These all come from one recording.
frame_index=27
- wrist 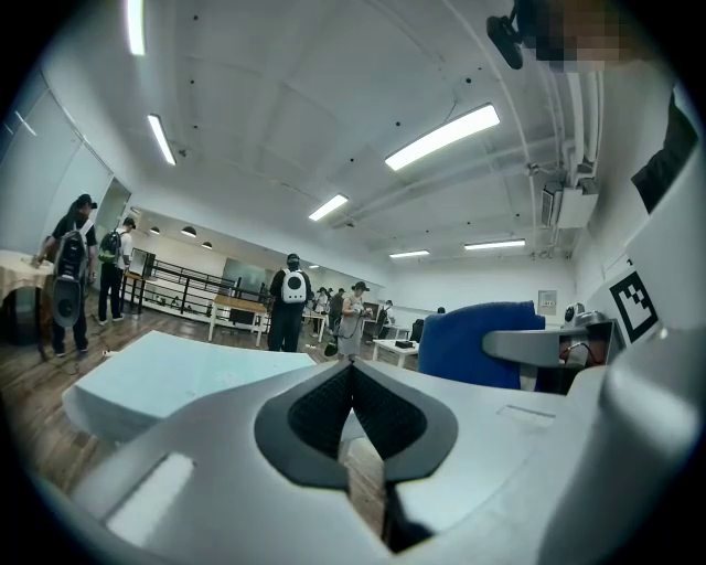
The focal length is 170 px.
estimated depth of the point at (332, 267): 508 centimeters
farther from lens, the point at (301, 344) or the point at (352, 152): The point at (301, 344)
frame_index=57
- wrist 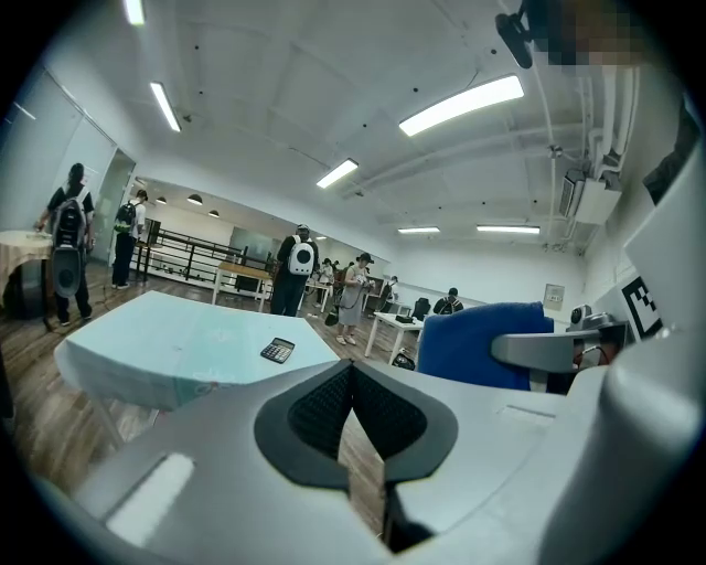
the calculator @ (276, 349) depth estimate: 71 centimeters
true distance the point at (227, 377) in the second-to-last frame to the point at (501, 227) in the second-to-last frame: 467 centimeters
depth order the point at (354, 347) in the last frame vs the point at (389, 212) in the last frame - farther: The point at (389, 212) in the last frame
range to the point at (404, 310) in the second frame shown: 534 centimeters
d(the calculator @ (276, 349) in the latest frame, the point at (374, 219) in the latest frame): 545 centimeters
